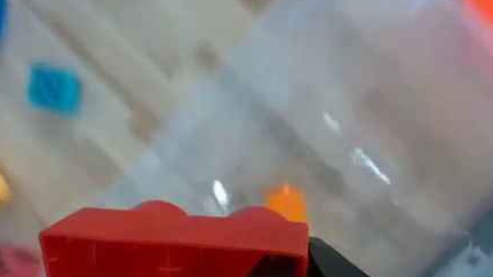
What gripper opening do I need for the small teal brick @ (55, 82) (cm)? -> 4.0
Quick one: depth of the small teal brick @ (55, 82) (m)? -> 0.302
